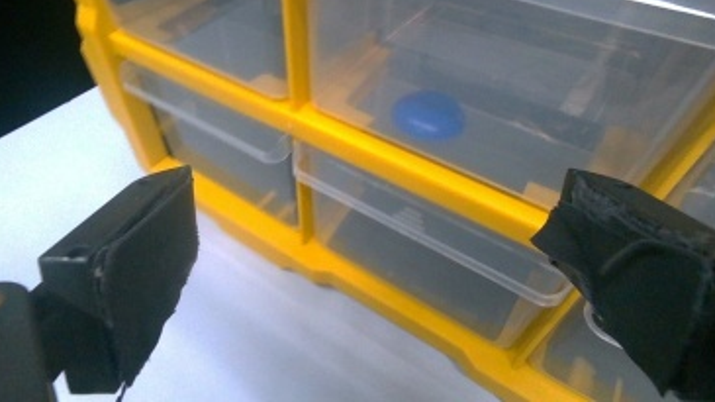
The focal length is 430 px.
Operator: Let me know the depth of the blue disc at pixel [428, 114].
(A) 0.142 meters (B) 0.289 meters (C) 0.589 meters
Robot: (A) 0.142 meters
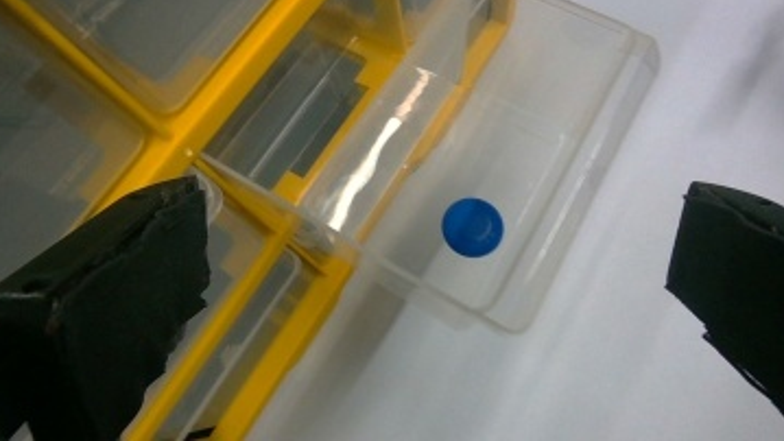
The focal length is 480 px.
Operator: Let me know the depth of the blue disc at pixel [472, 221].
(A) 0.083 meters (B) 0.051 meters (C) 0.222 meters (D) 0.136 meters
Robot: (C) 0.222 meters
